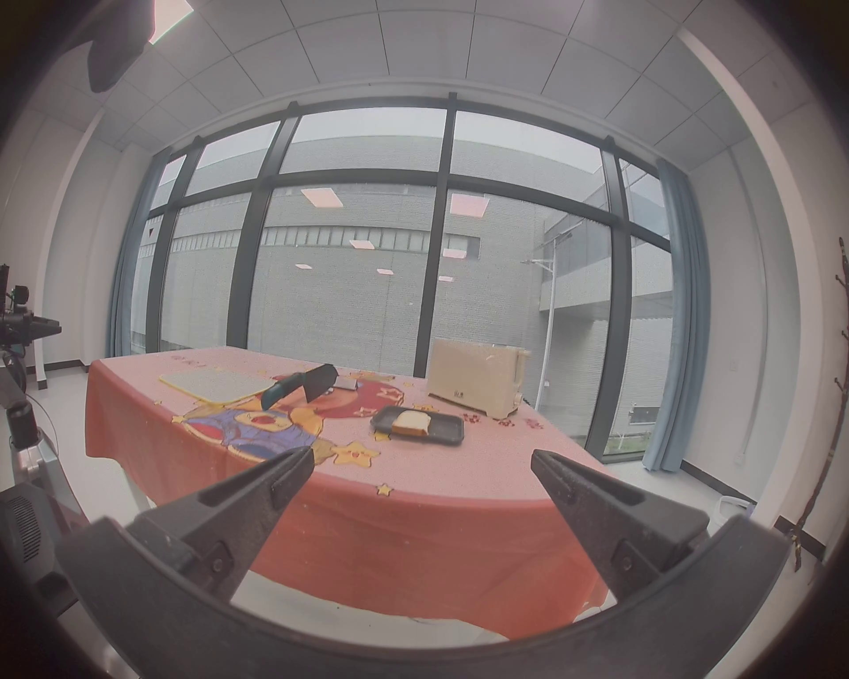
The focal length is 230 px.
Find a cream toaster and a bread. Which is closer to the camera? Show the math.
Cream toaster: at (467, 373), depth ≈ 54.5 cm
Bread: at (414, 423), depth ≈ 36.6 cm
Comparison: 36.6 < 54.5
Answer: bread
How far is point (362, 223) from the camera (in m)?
1.56
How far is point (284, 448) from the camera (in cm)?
26.7
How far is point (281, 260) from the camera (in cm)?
159.9
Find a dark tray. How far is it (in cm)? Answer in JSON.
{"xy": [446, 428], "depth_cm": 41.4}
